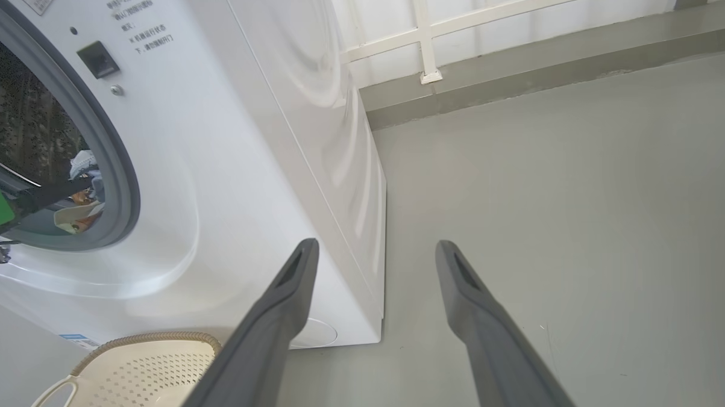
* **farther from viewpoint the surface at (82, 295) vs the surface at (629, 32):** The surface at (629, 32)
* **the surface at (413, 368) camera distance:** 38.3 cm
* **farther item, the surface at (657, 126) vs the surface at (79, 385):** The surface at (657, 126)
